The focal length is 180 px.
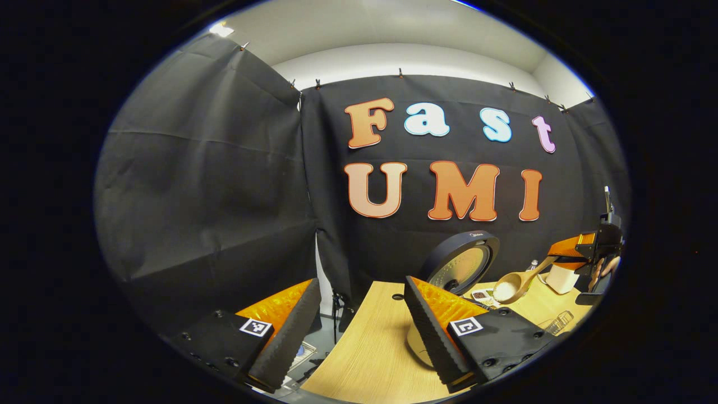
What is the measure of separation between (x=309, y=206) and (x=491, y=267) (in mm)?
1084

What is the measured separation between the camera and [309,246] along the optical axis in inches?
36.95

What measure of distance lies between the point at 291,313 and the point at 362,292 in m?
1.13

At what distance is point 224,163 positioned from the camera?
0.47m

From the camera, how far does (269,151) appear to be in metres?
0.69

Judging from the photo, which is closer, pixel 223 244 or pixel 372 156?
pixel 223 244

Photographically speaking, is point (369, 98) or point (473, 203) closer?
point (473, 203)

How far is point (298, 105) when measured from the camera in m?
0.93

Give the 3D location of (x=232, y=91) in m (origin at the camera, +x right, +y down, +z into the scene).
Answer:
(-0.507, -0.501, 0.432)

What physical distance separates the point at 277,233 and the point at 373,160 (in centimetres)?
59.1

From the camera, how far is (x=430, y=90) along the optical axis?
761mm

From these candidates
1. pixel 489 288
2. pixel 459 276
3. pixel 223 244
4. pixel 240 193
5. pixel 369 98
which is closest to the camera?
pixel 459 276

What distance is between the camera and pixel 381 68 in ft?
2.70

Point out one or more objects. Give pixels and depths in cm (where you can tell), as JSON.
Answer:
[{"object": "cooker", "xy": [461, 268], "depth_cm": 36.3}, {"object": "worktop", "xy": [370, 348]}, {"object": "spoon", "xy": [513, 285]}]

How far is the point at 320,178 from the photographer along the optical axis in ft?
3.14

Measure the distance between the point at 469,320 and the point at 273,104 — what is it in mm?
1026

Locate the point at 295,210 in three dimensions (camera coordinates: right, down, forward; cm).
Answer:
(-32.7, 4.0, 85.2)

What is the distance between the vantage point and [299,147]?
3.020 feet
